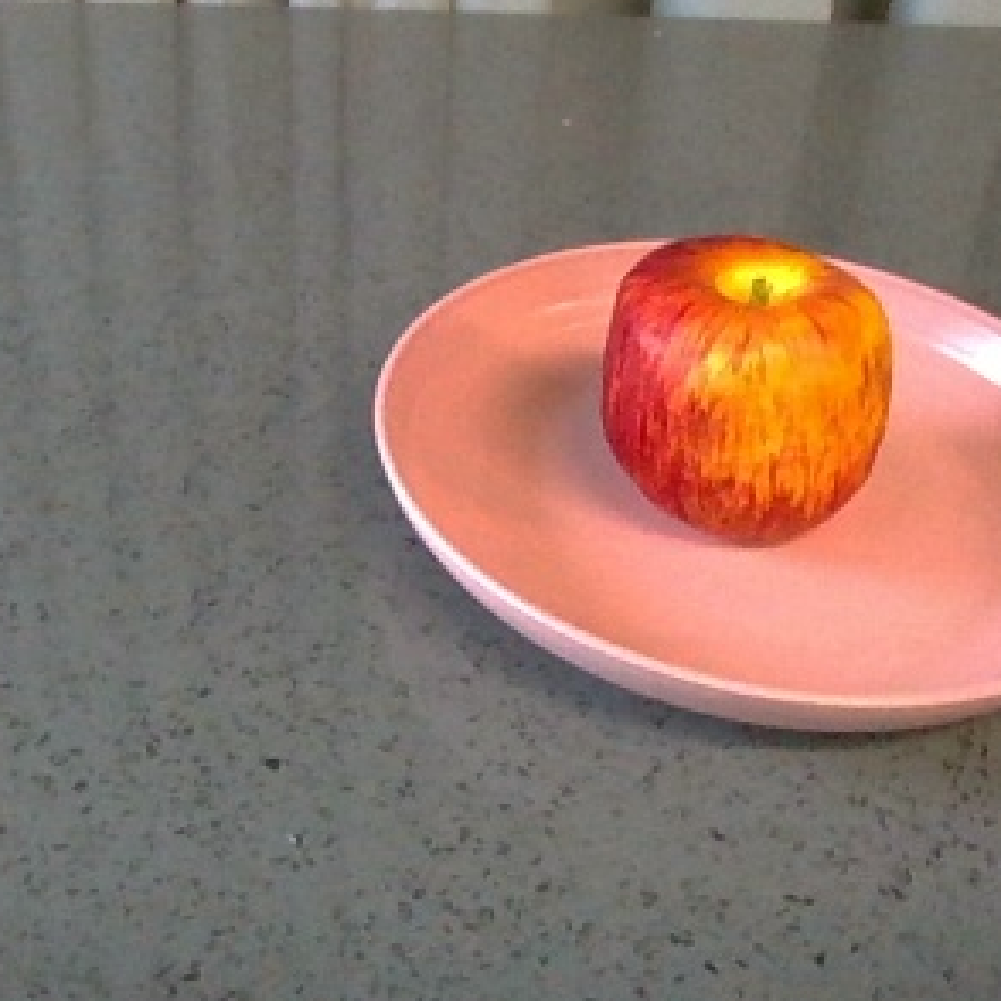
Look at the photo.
(1) How much jaw opening does the apple located at (743, 348) require, in centimeters? No need to be exact. Digits only.
Solution: 7
